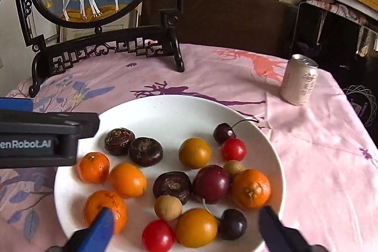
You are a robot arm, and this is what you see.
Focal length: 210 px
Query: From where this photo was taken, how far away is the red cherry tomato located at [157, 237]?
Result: 0.165 metres
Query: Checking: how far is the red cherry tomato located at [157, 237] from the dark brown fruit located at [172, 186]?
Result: 0.057 metres
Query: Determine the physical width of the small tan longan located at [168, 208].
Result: 0.025 metres
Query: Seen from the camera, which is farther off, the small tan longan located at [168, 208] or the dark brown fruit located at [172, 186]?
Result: the dark brown fruit
